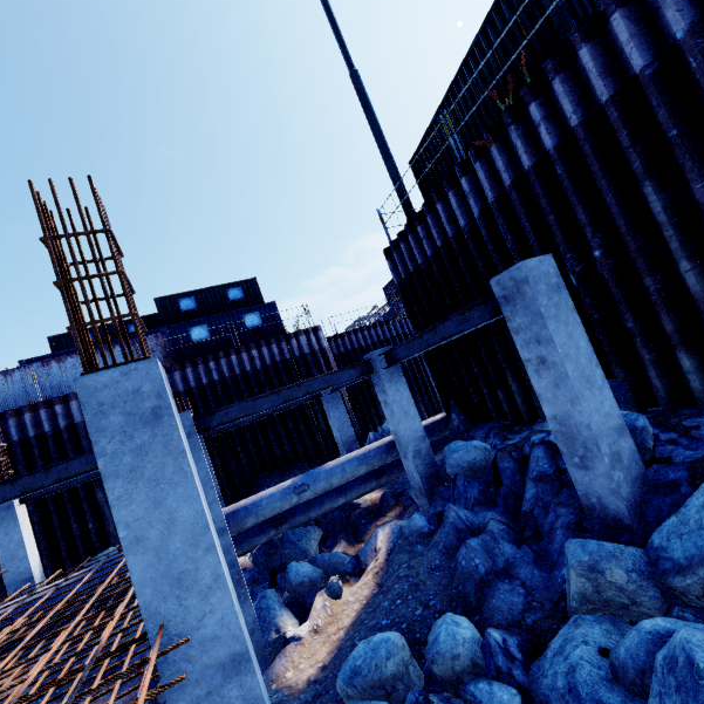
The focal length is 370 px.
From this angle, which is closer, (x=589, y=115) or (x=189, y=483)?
(x=189, y=483)

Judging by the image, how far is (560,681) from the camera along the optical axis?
11.0 ft

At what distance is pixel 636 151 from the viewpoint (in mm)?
5529

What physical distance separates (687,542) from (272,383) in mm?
16188

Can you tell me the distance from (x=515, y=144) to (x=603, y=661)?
7747mm

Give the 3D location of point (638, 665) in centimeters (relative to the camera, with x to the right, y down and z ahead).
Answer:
(225, 247, 291)

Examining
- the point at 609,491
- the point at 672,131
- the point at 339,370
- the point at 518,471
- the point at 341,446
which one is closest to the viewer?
the point at 609,491

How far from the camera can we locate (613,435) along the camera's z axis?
4758 mm

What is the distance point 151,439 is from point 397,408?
6.93 metres

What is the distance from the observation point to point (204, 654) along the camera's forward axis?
9.17ft

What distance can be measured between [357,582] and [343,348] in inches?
673

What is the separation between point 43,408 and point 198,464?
11.6 m

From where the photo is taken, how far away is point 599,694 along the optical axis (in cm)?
297

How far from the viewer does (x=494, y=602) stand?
16.3ft

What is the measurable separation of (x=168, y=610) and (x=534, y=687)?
139 inches

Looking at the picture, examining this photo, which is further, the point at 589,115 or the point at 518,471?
the point at 518,471

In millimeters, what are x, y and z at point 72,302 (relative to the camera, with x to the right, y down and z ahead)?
(-2417, -421, 3244)

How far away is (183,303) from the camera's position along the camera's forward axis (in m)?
22.3

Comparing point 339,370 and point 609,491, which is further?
point 339,370

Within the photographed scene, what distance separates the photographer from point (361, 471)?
1076 cm

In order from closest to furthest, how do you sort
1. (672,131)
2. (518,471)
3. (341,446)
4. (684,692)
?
(684,692) → (672,131) → (518,471) → (341,446)

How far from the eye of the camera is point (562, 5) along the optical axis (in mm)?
6766

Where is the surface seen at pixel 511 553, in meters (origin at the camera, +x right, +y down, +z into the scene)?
(2.38, 3.02, 5.56)
